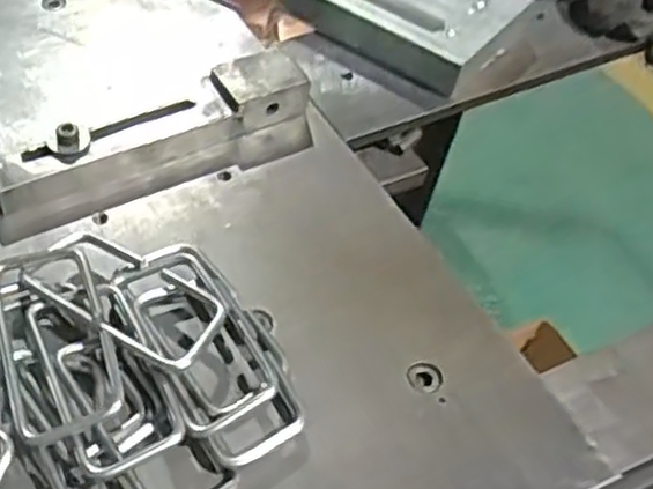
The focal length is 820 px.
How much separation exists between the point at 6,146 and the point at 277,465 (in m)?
0.239

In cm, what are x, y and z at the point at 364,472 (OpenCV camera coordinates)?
(1.7, 10.5, 37.7)

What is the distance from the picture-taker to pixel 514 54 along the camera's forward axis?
1.943 ft

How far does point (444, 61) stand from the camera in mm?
544

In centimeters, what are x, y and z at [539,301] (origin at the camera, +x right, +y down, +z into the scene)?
(40.0, 11.6, 169.2)

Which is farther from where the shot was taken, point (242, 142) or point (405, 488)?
point (242, 142)

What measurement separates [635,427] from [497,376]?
77 mm

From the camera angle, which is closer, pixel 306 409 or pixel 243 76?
pixel 306 409

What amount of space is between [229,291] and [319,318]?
4.9 cm

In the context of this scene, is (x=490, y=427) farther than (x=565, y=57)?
No

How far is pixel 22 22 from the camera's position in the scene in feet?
1.819

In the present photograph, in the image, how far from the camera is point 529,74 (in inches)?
23.24

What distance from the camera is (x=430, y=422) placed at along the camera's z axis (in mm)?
403

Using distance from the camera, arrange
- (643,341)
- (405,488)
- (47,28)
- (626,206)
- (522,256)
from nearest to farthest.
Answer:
(405,488)
(643,341)
(47,28)
(626,206)
(522,256)

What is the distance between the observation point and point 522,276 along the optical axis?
1.692 m

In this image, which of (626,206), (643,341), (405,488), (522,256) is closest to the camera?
(405,488)

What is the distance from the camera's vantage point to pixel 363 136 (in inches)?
21.54

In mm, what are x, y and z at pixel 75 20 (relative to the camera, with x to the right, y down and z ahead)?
(-175, -156, 564)

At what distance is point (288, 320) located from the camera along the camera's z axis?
42.5 centimetres

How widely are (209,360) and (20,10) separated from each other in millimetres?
314

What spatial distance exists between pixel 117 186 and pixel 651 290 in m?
1.290

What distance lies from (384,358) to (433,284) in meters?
0.052

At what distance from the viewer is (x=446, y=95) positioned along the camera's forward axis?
1.797 feet
